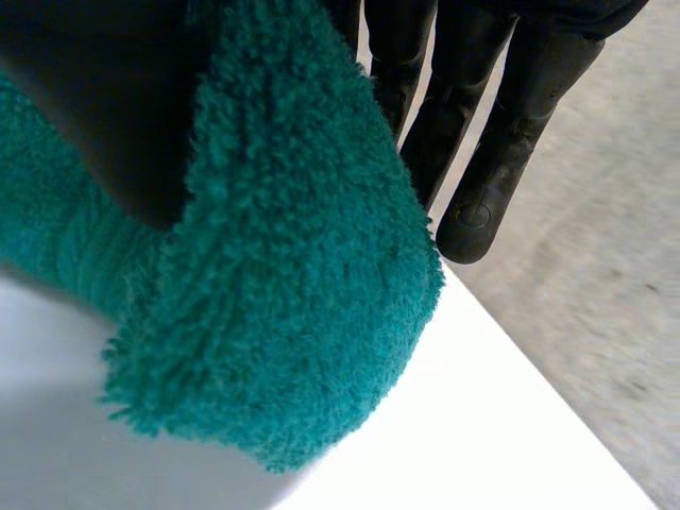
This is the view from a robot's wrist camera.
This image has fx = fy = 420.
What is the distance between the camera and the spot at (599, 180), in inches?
~21.1 in.
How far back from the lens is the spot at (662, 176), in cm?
~50.0 cm.
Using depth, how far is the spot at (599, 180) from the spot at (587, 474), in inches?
~14.1 in.
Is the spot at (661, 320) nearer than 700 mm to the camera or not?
Yes.
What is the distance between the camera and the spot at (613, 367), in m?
~0.504 m.
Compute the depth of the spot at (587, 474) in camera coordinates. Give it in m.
~0.358 m.
